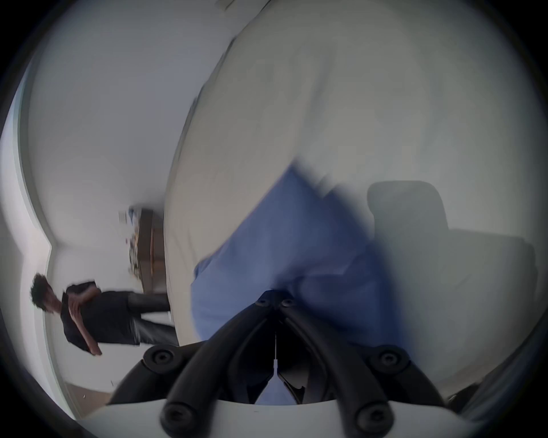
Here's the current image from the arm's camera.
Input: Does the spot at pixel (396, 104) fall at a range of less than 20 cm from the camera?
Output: Yes.
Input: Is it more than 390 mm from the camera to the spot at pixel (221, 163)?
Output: No.
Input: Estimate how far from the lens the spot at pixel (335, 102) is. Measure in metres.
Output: Approx. 0.11 m.
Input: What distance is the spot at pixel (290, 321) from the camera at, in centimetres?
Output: Approx. 7 cm.
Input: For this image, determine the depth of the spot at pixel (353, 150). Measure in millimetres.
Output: Approx. 102 mm.
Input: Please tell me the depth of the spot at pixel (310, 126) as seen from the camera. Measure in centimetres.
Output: Approx. 13 cm.
